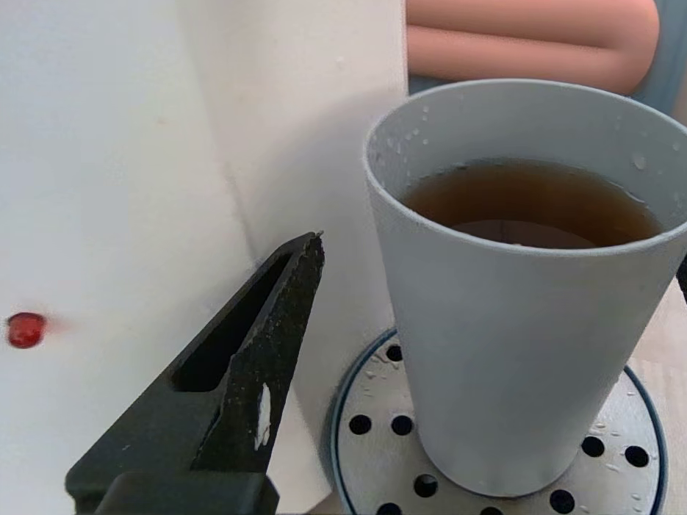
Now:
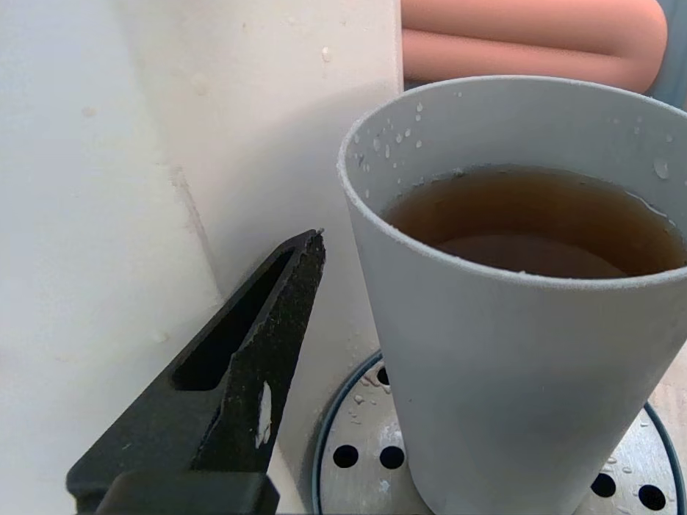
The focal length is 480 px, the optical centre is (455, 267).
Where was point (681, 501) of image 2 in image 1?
[663, 460]
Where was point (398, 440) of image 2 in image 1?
[408, 410]
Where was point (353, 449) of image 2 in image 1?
[366, 418]
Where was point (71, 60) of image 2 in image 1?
[149, 78]
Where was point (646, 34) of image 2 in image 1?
[639, 27]
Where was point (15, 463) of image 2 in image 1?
[85, 420]
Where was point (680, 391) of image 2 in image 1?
[666, 367]
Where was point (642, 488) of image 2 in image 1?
[628, 449]
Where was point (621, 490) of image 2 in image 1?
[610, 451]
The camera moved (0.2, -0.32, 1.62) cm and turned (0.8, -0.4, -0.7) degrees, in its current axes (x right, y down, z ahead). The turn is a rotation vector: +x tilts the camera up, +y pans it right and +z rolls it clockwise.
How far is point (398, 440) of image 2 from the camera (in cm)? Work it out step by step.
In image 1: (408, 410)
Lens distortion: small
With the camera's turn undone = (408, 410) rotated by (-0.8, 0.4, 0.7) degrees = (409, 417)
Parallax in y = 417 - 440 = -23 px
Pixels from centre = 417 - 267 = 150 px
Depth = (focal length × move down - pixels from centre × move ahead) / parallax = (480 × (-0.32) - 150 × 1.62) / (-23) = (-153.6 - 243) / (-23) = -396.6 / (-23) = 17.2 cm
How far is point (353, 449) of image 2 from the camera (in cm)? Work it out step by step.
In image 1: (366, 418)
Lens distortion: small
With the camera's turn undone = (366, 418) rotated by (-0.8, 0.4, 0.7) degrees = (367, 424)
Parallax in y = 424 - 449 = -25 px
Pixels from centre = 424 - 267 = 157 px
Depth = (focal length × move down - pixels from centre × move ahead) / parallax = (480 × (-0.32) - 157 × 1.62) / (-25) = (-153.6 - 254.34) / (-25) = -407.94 / (-25) = 16.3 cm
